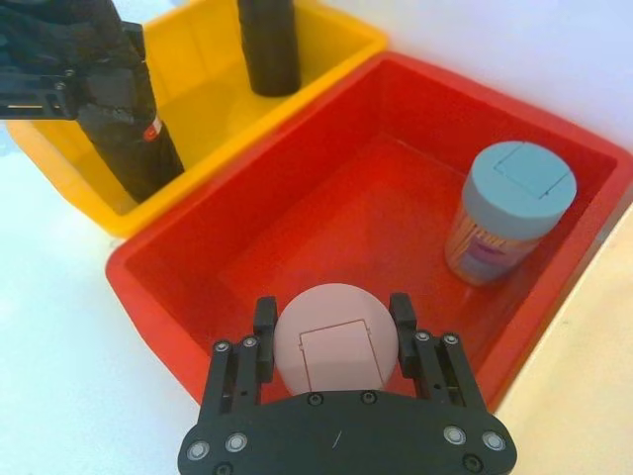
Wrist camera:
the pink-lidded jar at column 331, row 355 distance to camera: 0.142 metres
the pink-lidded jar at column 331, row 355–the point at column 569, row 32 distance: 0.216 metres
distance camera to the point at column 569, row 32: 0.211 metres
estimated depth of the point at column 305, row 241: 0.274 metres
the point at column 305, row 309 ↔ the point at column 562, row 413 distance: 0.163 metres
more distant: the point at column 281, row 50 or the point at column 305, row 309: the point at column 281, row 50
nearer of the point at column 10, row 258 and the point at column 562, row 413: the point at column 562, row 413
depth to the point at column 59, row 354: 0.248 metres
